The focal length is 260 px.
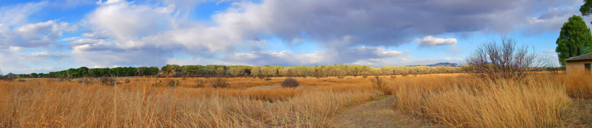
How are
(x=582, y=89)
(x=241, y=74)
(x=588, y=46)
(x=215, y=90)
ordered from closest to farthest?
(x=582, y=89)
(x=215, y=90)
(x=588, y=46)
(x=241, y=74)

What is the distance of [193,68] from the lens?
216ft

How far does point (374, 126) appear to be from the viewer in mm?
5652

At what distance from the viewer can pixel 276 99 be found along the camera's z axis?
13328mm

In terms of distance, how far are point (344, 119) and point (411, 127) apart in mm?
1520

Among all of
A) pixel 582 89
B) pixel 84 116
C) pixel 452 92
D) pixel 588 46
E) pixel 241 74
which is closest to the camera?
pixel 84 116

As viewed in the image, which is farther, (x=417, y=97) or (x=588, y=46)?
(x=588, y=46)

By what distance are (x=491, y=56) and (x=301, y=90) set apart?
9707 mm

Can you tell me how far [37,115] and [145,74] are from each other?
7.17ft

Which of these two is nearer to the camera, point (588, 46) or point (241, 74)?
point (588, 46)

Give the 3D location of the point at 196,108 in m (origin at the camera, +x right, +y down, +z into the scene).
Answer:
(-2.27, 1.01, 6.03)

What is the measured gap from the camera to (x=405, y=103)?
24.4 feet

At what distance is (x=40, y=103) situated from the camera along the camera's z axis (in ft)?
15.4

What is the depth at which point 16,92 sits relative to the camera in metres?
7.70

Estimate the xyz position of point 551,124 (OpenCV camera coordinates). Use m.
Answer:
(4.58, 1.09, 4.72)

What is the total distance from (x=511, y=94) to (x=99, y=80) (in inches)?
730

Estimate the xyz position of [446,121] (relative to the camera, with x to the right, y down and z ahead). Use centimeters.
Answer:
(291, 111, 508)

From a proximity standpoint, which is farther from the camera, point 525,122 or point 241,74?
point 241,74

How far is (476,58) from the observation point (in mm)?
10805

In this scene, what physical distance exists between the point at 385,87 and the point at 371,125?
9823 mm

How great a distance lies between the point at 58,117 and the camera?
3564mm

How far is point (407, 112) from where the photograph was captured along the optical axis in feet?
22.3

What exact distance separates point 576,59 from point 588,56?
0.54m
